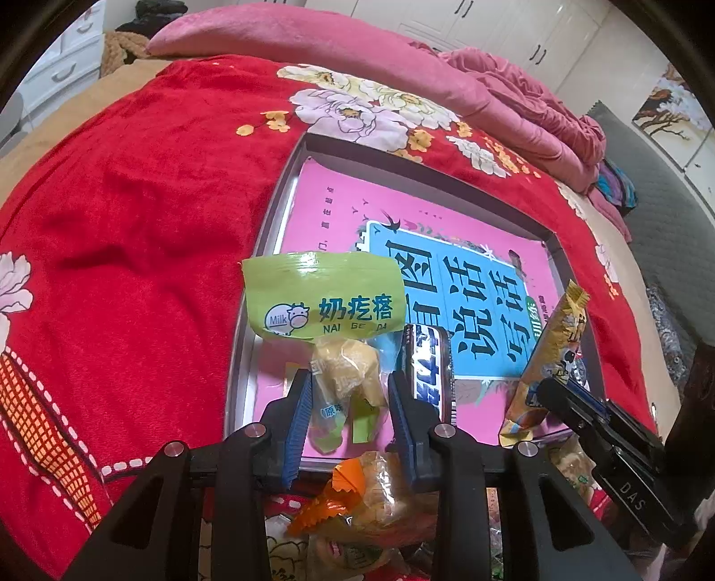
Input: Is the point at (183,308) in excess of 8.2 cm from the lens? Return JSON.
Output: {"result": true}
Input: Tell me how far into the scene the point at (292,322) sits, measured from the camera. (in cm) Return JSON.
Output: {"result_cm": 11}
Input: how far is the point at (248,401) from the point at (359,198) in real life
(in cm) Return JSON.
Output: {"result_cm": 17}
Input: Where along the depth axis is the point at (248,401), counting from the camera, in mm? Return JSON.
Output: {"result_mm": 116}
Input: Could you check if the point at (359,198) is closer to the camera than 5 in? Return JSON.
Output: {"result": false}
